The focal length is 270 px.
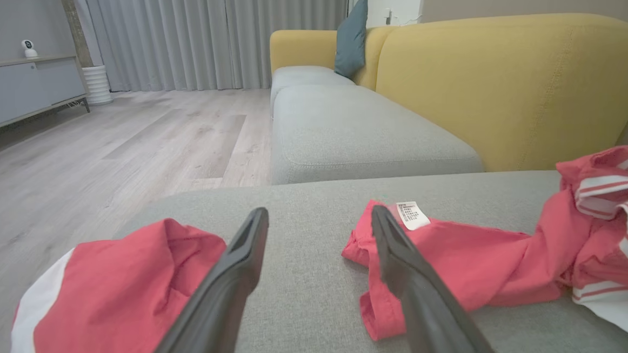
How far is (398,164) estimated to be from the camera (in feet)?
2.14

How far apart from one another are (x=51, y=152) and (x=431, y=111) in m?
2.12

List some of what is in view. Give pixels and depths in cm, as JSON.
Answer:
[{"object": "garment", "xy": [459, 262], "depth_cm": 24.0}, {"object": "yellow backrest", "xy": [513, 83], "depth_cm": 65.1}]

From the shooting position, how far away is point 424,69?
3.498 ft

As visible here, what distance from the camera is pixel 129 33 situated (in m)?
3.17

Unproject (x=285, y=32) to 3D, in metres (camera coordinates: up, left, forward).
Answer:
(1.433, 0.286, 2.683)

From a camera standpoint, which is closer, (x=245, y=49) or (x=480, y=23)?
(x=480, y=23)

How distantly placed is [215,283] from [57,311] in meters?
0.24

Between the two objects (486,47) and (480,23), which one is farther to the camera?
(480,23)

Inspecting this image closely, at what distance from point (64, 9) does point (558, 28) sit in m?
3.72

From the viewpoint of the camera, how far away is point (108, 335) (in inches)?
7.29

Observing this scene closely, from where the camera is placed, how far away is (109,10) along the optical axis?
3.06 meters

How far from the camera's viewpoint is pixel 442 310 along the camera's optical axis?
59 millimetres

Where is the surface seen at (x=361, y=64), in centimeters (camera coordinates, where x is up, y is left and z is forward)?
(73.7, -31.5, 176.7)

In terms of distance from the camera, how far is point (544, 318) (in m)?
0.22

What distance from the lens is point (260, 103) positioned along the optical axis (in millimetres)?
2812

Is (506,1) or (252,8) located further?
(252,8)

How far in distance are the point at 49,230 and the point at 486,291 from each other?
131.3 centimetres
